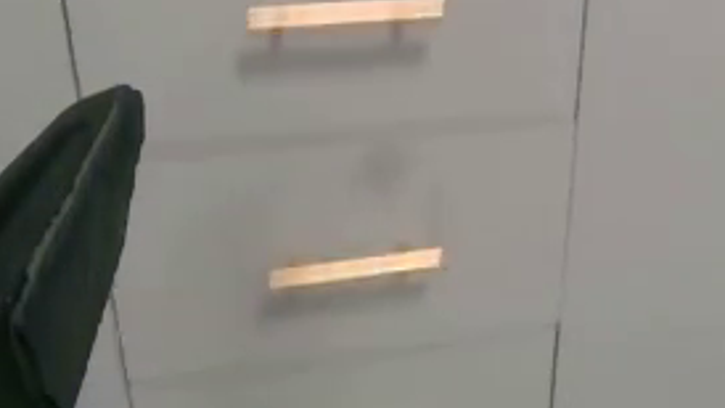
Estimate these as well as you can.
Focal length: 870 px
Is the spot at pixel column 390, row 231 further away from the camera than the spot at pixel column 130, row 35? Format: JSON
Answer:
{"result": true}
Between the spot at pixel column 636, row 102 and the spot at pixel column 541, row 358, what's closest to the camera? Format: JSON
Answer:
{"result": "spot at pixel column 636, row 102"}
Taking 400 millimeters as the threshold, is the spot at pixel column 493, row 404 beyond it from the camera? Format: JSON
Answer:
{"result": true}
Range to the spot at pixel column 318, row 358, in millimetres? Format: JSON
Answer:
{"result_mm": 827}
